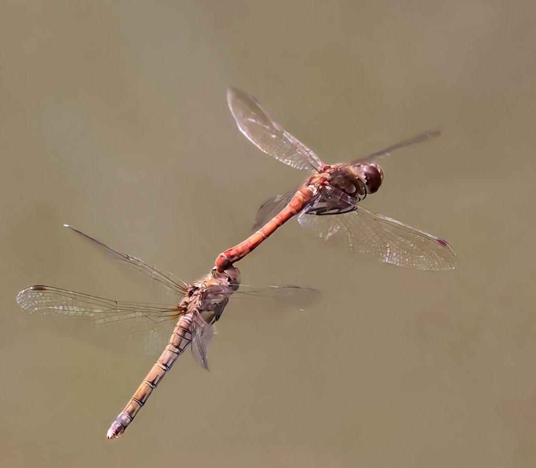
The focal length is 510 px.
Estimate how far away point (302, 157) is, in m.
0.12
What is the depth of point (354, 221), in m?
0.11
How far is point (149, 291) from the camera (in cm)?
9.6
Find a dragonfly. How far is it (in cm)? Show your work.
Location: (154, 317)
Edges: (23, 308), (317, 295)
Size in the image = √((317 - 23)² + (308 - 295)²) = 294 px
Real size ≈ 5.5 cm
Distance from the camera = focal length · real size / size in the image = 510 · 5.5 / 294 = 9.5 cm
